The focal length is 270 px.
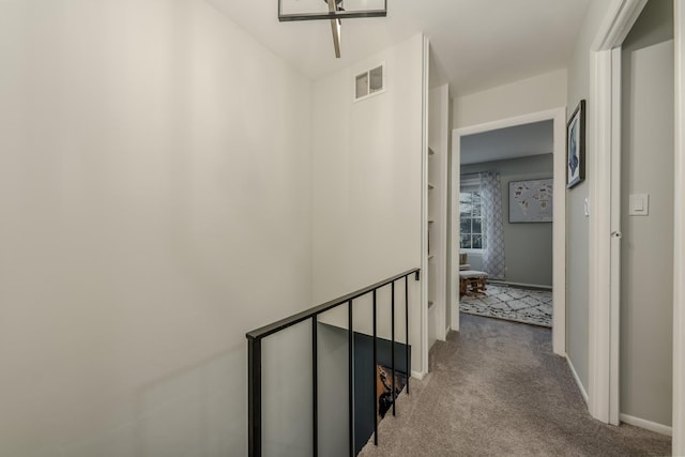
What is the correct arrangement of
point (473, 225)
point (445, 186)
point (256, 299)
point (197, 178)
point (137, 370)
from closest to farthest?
point (137, 370)
point (197, 178)
point (256, 299)
point (445, 186)
point (473, 225)

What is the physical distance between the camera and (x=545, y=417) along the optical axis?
149 cm

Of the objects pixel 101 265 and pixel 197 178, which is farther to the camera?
pixel 197 178

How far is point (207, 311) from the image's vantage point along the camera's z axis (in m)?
1.75

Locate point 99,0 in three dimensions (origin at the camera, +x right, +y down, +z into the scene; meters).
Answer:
(-1.16, -1.08, 1.30)

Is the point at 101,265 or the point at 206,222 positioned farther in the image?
the point at 206,222

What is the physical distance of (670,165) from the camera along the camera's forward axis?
1327 millimetres

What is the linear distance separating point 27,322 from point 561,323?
3.30m

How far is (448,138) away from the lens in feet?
8.91

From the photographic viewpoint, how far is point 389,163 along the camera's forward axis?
2115 millimetres

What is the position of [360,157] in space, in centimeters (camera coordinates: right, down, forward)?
(15, -59, 229)

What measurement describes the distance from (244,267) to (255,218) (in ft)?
1.21

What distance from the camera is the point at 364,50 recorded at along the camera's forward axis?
7.15 feet

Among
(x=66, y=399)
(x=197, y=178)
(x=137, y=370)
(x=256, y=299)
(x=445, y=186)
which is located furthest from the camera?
(x=445, y=186)

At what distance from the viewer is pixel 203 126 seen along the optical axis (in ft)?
5.73

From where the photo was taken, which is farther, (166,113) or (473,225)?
(473,225)

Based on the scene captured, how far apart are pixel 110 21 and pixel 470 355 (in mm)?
3104

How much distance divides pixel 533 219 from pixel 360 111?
13.8 feet

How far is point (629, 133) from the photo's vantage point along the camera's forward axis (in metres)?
1.43

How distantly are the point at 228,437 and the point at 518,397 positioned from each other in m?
1.89

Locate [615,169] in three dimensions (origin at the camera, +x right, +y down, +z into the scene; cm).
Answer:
(140, -30, 140)

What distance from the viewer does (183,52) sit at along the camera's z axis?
164cm

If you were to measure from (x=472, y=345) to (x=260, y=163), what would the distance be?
237 cm
